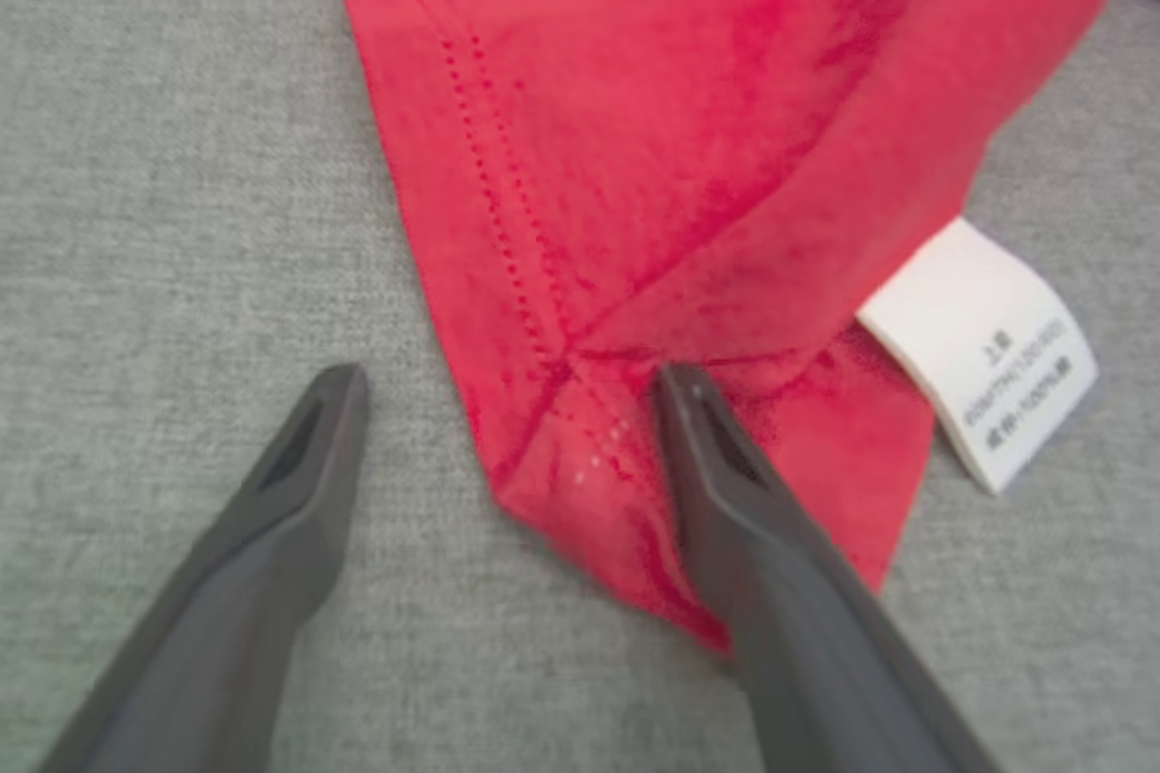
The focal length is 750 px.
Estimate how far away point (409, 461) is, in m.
0.10
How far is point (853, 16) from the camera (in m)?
0.13
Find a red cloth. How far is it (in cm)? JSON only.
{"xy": [716, 11], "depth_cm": 13.3}
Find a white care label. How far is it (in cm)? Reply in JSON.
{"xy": [970, 318], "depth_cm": 10.4}
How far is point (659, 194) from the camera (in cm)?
11.5
